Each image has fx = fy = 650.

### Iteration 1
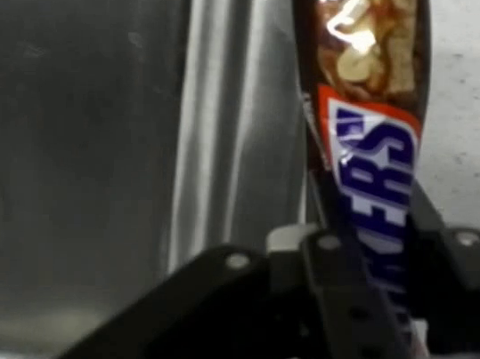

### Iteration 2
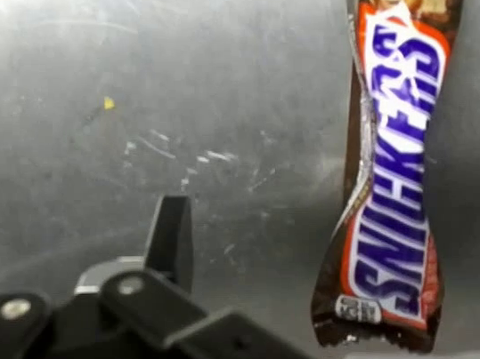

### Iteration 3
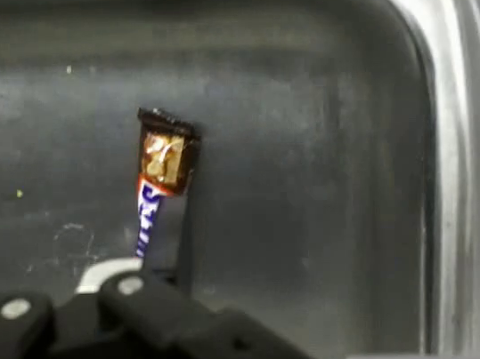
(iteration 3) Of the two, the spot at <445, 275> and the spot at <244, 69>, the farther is the spot at <244, 69>.
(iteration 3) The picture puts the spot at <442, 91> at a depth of 24cm.
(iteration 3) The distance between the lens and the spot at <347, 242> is 38cm.
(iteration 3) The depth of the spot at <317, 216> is 38cm.
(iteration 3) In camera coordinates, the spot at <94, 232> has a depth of 40cm.
